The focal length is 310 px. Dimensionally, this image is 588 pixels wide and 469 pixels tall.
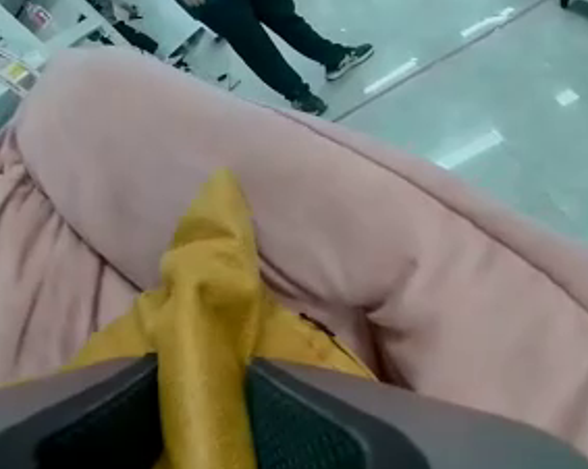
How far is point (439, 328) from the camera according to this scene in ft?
0.511

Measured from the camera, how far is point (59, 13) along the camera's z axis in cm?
281.6

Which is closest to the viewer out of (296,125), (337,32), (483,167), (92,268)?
(296,125)

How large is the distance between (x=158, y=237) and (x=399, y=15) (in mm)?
2111

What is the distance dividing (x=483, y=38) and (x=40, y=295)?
5.707 ft

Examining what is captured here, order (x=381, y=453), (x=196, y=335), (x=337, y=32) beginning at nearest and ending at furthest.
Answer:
1. (x=381, y=453)
2. (x=196, y=335)
3. (x=337, y=32)

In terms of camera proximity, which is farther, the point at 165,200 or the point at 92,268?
the point at 92,268

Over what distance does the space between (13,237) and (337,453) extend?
0.904ft

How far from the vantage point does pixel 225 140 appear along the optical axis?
179 mm

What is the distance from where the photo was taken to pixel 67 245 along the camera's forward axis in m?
0.226

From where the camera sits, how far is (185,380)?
97mm

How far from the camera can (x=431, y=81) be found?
126.7 centimetres

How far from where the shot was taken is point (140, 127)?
0.605ft

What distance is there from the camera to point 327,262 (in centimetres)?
17.3

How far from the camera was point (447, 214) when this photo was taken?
160 millimetres

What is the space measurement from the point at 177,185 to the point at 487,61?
1465 mm

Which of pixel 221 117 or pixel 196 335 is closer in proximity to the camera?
pixel 196 335

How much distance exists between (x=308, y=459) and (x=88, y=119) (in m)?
0.241

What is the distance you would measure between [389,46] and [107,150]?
1.791 m

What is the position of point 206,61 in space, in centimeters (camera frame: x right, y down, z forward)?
(-100.6, -217.3, 347.2)

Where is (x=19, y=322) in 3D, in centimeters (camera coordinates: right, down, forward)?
(-21.4, 7.9, 18.9)

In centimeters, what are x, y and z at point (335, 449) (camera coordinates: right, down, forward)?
(1.2, 5.2, 7.2)
